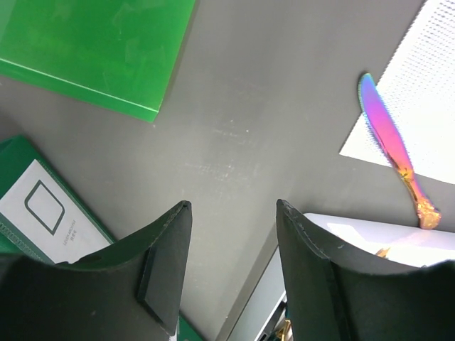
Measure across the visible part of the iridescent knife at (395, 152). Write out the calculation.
Physical size ≈ 1.7 cm
Edges: (387, 157), (405, 148)
Apparent size = √((405 − 387)² + (157 − 148)²) = 20 px
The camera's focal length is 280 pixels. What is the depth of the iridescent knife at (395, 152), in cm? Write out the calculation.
Distance = focal length × physical size ÷ apparent size = 280 × 1.7 ÷ 20 = 23.8 cm
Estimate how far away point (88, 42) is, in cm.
14.8
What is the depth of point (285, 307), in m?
0.293
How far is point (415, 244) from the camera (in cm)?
27.4
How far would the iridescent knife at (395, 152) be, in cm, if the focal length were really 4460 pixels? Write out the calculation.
Distance = focal length × physical size ÷ apparent size = 4460 × 1.7 ÷ 20 = 379.1 cm
